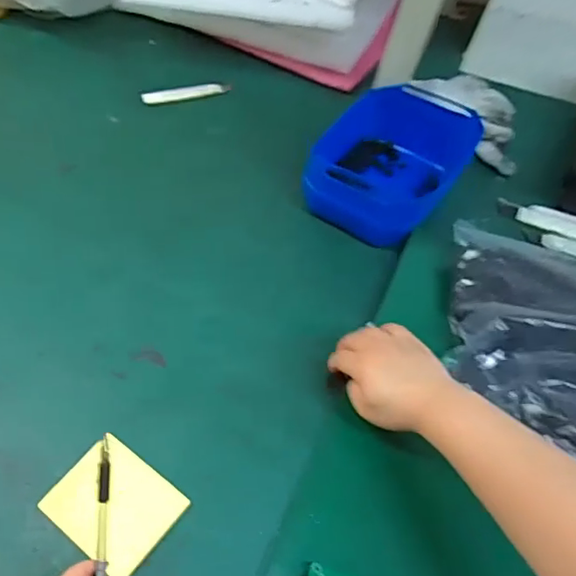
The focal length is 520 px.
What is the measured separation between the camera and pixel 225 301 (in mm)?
595

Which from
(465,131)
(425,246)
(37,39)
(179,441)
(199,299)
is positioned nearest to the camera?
(179,441)

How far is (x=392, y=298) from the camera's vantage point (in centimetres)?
63.2

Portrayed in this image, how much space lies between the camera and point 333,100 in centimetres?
87.1

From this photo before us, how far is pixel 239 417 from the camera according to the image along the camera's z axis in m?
0.51

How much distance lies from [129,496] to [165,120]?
558 mm

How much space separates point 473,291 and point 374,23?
46.4cm

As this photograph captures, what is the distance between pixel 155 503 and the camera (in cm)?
44.2

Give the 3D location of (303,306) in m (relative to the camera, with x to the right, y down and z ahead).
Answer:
(0.010, 0.027, 0.617)

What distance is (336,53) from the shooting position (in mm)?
913

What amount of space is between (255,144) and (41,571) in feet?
1.99

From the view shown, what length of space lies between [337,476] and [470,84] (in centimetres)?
63.1

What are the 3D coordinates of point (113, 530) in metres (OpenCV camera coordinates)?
(-0.155, 0.217, 0.414)

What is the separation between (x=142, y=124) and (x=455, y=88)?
0.44 meters

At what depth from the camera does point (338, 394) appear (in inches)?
21.49

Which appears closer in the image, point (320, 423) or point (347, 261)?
point (320, 423)

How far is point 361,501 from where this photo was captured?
1.622 ft

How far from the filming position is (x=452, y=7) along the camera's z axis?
1.04m

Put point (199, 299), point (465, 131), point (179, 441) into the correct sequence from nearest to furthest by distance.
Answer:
point (179, 441) < point (199, 299) < point (465, 131)

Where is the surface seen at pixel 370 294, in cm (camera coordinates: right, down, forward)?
(8.4, 1.5, 63.7)

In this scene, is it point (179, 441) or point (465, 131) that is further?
point (465, 131)

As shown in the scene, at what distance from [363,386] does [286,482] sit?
0.373ft
